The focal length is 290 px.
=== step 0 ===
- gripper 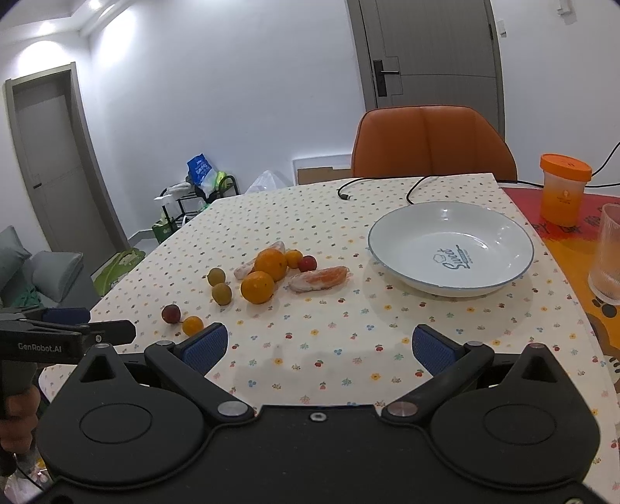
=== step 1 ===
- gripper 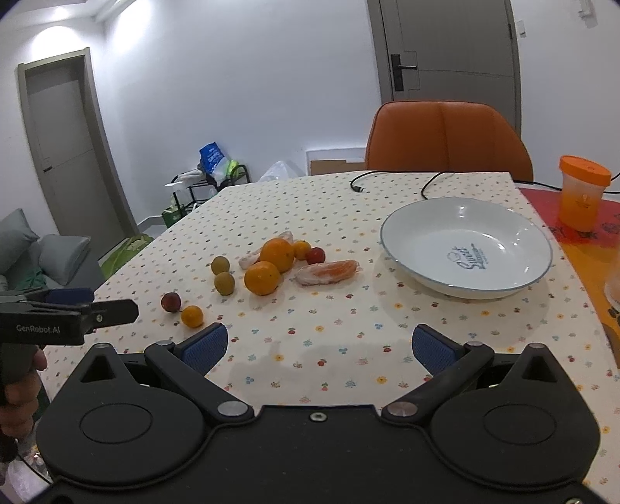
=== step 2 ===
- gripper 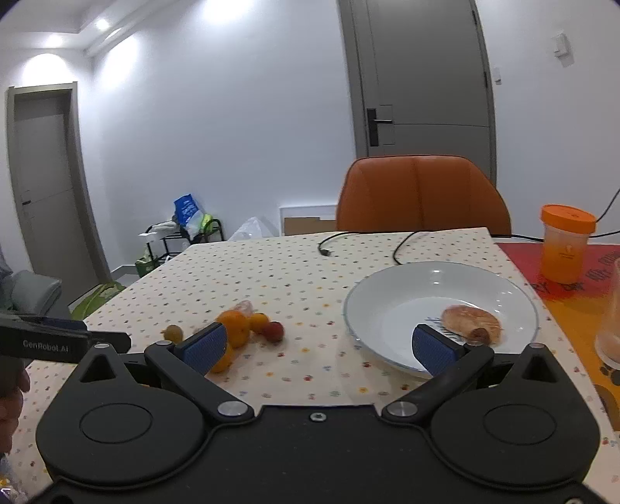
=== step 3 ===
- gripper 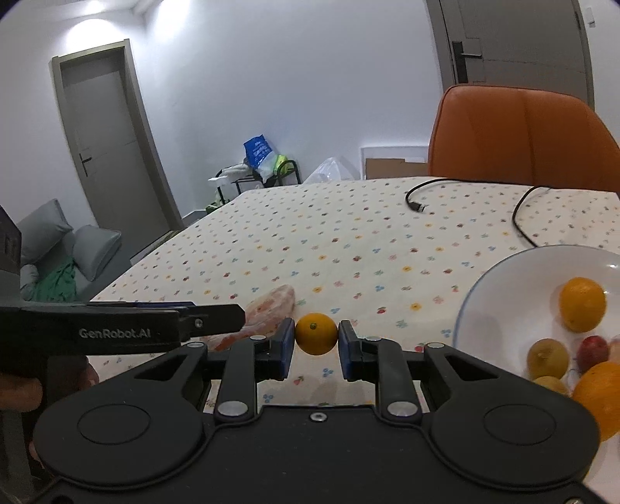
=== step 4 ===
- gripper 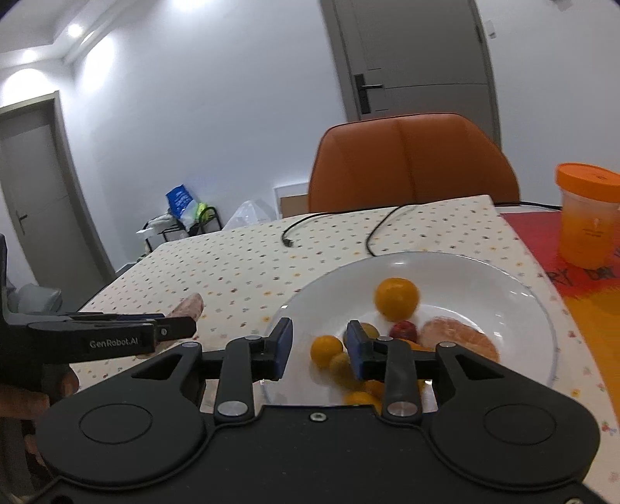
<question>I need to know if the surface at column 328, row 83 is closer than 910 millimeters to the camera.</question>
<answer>no</answer>
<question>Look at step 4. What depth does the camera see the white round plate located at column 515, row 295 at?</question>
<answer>around 189 millimeters</answer>
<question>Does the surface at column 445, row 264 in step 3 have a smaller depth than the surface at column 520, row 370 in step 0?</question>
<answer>no</answer>
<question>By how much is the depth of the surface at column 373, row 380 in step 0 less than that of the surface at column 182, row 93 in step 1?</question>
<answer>1579 millimeters</answer>
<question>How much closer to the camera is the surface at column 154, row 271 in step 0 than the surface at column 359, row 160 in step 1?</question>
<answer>1303 millimeters</answer>
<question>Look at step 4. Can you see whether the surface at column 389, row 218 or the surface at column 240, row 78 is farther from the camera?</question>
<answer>the surface at column 240, row 78</answer>
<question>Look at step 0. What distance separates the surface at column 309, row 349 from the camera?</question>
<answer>around 266 millimeters</answer>
